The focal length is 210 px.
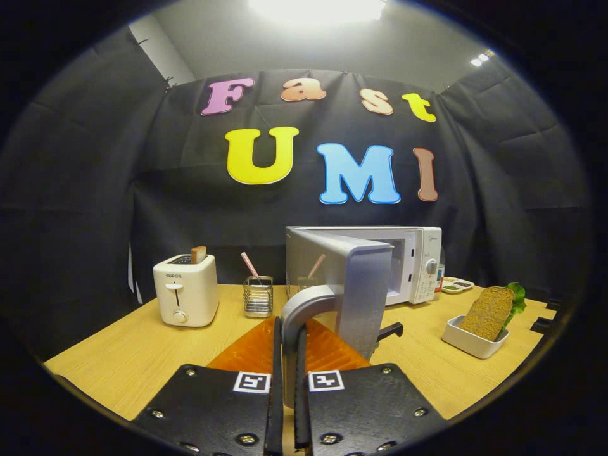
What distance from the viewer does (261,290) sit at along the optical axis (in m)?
0.510

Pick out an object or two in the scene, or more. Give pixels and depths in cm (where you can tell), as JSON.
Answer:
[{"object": "worktop", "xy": [144, 354], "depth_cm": 22.0}, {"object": "door", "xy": [359, 285], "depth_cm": 11.9}, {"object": "microwave", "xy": [416, 263], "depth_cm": 48.6}, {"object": "white dish", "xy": [470, 343]}]

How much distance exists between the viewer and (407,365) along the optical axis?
24.0cm

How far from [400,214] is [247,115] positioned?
865mm

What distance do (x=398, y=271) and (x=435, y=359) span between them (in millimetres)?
306

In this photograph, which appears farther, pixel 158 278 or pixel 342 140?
pixel 342 140

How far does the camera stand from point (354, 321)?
11.9 cm

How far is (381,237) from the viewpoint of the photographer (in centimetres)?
47.6

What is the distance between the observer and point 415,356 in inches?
10.22

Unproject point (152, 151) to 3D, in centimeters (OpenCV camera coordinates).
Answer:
(-71.7, -44.2, 74.1)

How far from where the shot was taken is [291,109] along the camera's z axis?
845 mm

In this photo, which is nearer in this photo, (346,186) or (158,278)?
(158,278)

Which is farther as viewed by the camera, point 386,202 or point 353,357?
point 386,202

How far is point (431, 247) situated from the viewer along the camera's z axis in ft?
1.537

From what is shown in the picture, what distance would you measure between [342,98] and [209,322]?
121.6 cm

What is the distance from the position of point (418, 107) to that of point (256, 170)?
1082 mm

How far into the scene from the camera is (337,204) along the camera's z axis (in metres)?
0.809

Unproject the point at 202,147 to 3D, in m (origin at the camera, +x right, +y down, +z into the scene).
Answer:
(-0.439, -0.419, 0.779)
